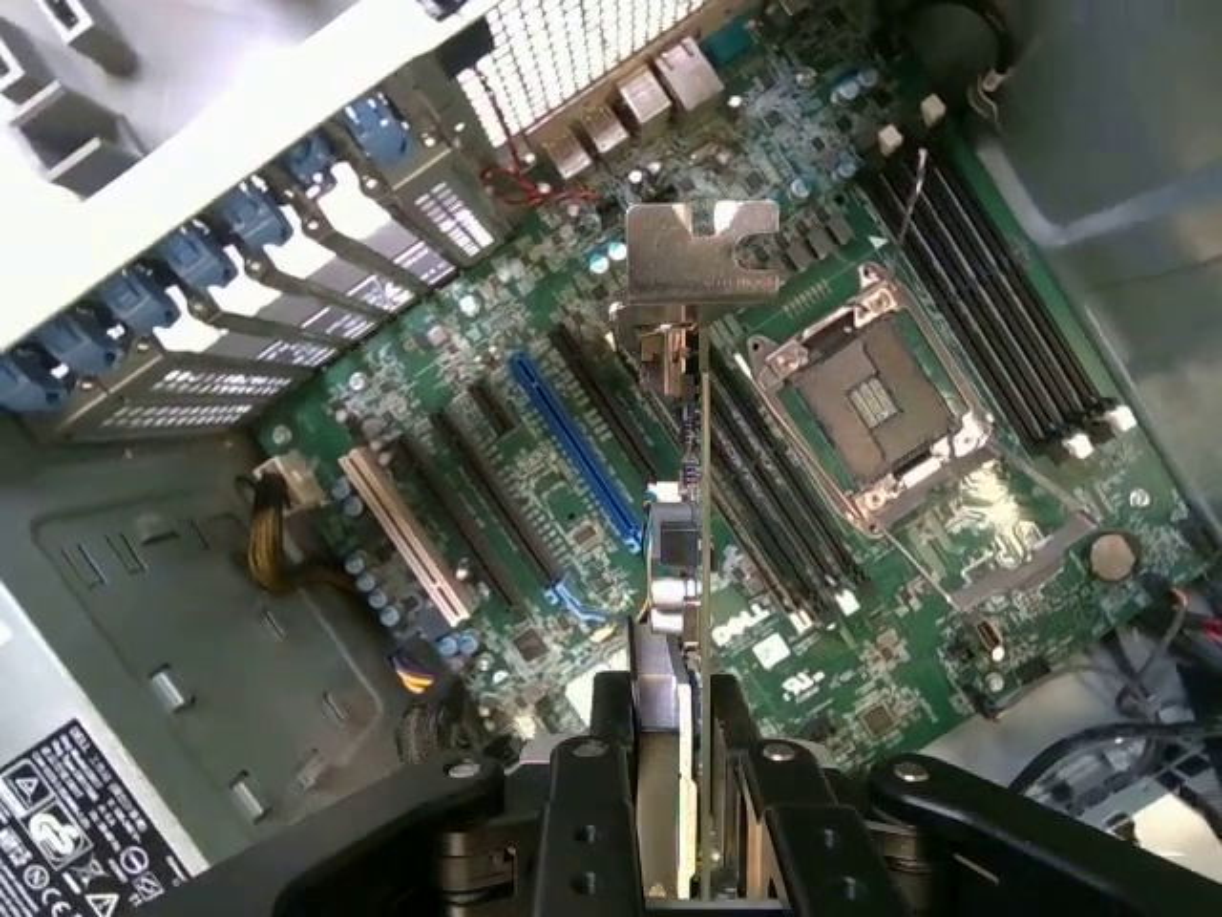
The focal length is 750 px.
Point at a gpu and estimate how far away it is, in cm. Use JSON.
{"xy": [699, 574], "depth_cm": 14.3}
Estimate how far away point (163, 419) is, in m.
0.262
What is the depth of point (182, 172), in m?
0.170
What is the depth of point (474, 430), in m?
0.325
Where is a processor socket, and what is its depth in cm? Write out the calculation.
Location: (886, 402)
Edge pixels: (819, 324), (931, 488)
Size in the image = sqrt((931 - 819)^2 + (488 - 324)^2) = 199 px
Real size ≈ 8.3 cm
Depth = focal length * real size / size in the image = 750 * 8.3 / 199 = 31.3 cm
